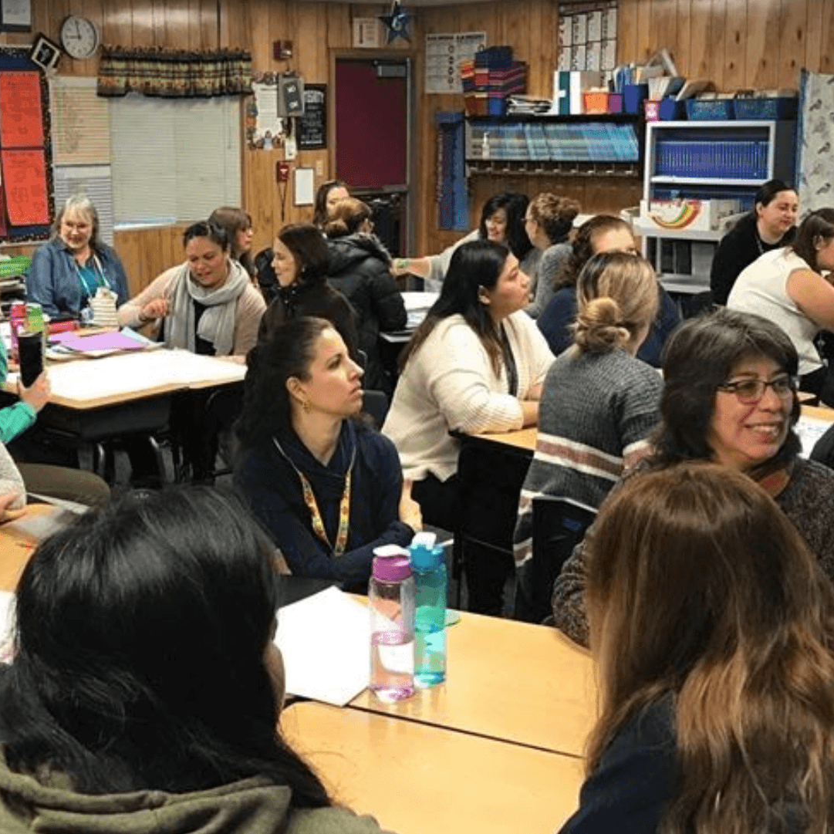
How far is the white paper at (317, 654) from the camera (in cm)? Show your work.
Opposite edges: (331, 586), (331, 705)
True size ≈ 22.2 cm
Apparent size = 705 − 586 = 119 px
Focal length ≈ 1340 px
Distance = focal length × true size / apparent size = 1340 × 22.2 / 119 = 250.0 cm
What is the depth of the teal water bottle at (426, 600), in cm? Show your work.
Opposite edges: (427, 532), (433, 685)
True size ≈ 28.0 cm
Apparent size = √((433 − 427)² + (685 − 532)²) = 153 px
Distance = focal length × true size / apparent size = 1340 × 28.0 / 153 = 245.2 cm
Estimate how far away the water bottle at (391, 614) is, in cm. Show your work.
Opposite edges: (391, 545), (390, 702)
True size ≈ 28.1 cm
Apparent size = √((391 − 390)² + (702 − 545)²) = 157 px
Distance = focal length × true size / apparent size = 1340 × 28.1 / 157 = 239.8 cm
